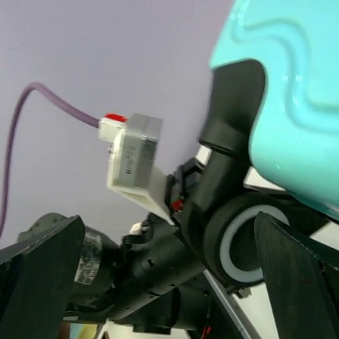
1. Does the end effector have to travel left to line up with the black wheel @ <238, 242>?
no
